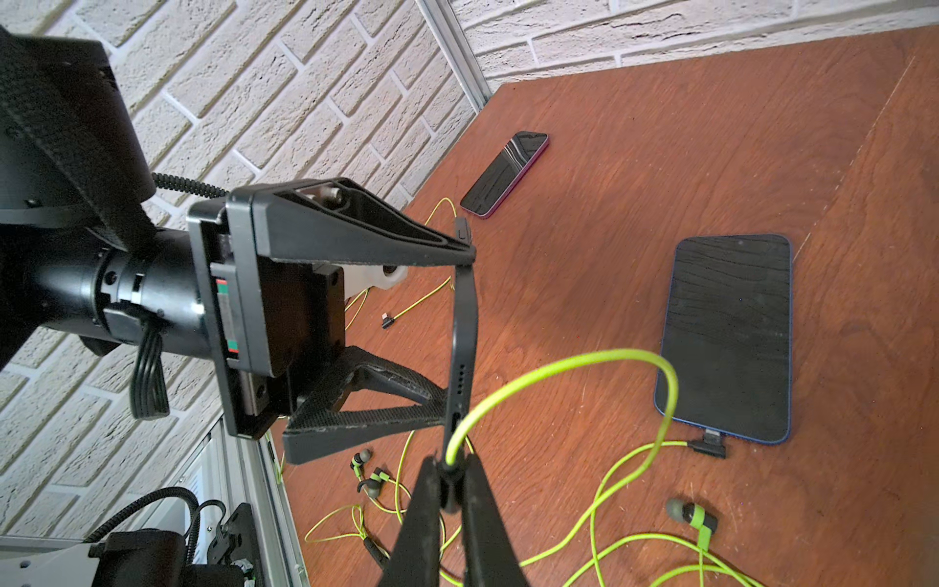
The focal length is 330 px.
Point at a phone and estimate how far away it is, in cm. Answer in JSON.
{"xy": [728, 316], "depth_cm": 23.9}
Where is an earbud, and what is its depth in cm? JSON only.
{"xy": [689, 512], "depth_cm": 19.5}
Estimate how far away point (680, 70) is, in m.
0.394
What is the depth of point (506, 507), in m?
0.260
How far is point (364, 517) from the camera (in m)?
0.326
